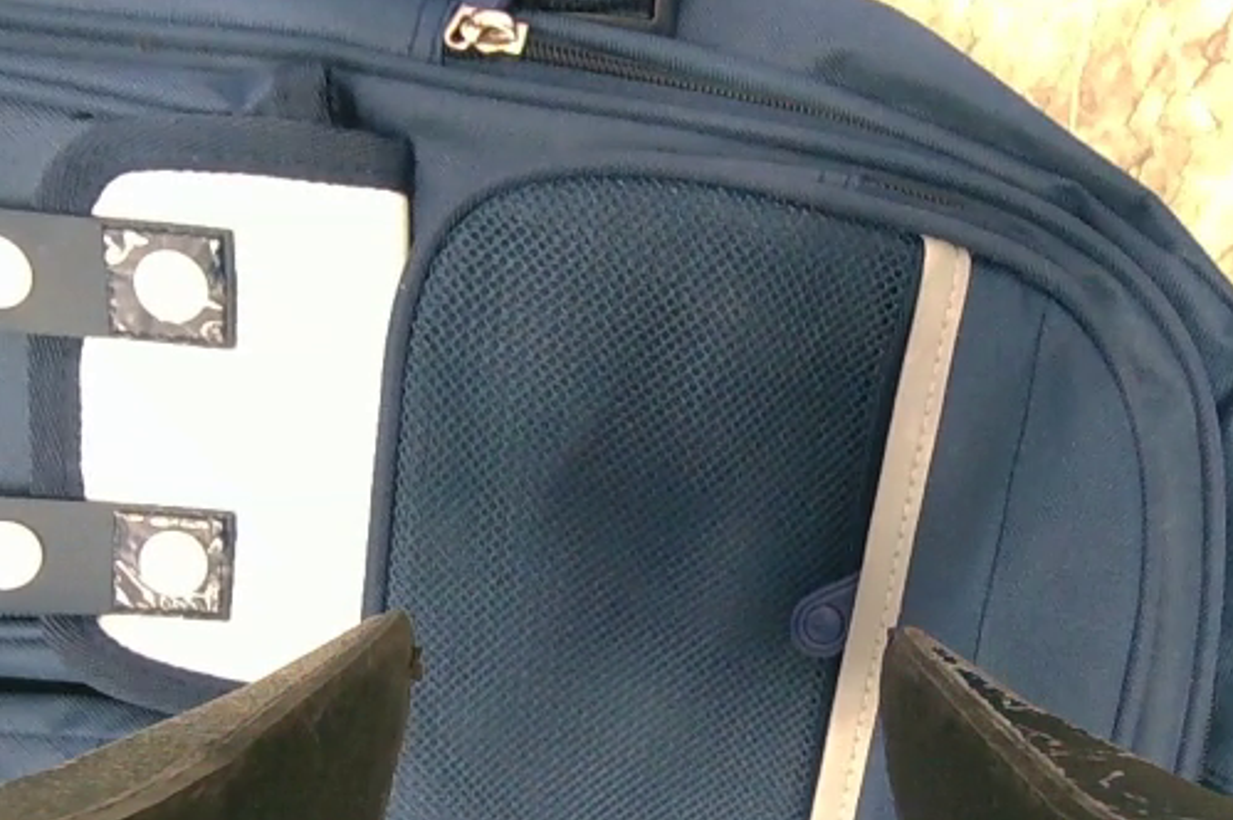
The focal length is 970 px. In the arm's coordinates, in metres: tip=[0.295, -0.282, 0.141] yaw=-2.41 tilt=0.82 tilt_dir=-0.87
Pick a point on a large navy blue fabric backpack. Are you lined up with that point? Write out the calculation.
Large navy blue fabric backpack: pixel (596, 300)
Where the gripper would land if it went straight down: (648, 601)
Gap right in the image ≈ -0.010 m
Gap up in the image ≈ 0.059 m
Image right, in the arm's axes = (cos(yaw), sin(yaw)) = (cos(-2.41), sin(-2.41)) = (-0.744, -0.668)
Image up, in the arm's axes = (-sin(yaw), cos(yaw)) = (0.668, -0.744)
Move = gap right * image right + gap up * image up = -0.010 * (-0.744, -0.668) + 0.059 * (0.668, -0.744) = (0.047, -0.037) m
Target = tip + move = (0.295, -0.282) + (0.047, -0.037) = (0.342, -0.319) m
Distance to move = sqrt(0.047^2 + (-0.037)^2) = 0.060 m
Lined up (within 0.02 m)? 0.060 >= 0.02, so no
